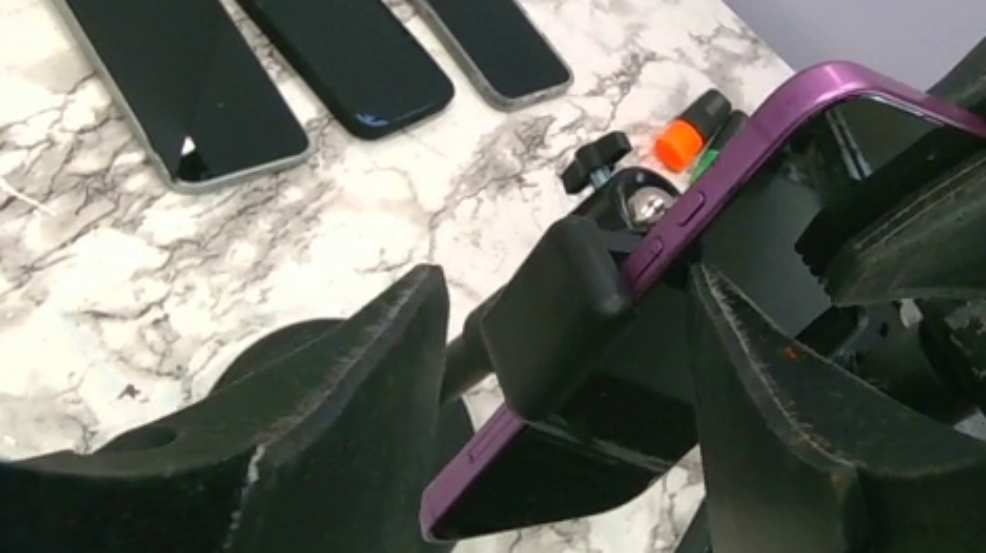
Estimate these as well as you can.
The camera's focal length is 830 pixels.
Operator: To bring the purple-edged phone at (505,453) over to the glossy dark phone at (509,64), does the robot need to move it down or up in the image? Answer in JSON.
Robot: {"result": "up"}
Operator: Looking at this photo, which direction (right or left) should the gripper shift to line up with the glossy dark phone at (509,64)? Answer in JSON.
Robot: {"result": "left"}
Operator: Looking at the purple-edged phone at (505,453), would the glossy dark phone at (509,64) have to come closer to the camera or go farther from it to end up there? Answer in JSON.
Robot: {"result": "closer"}
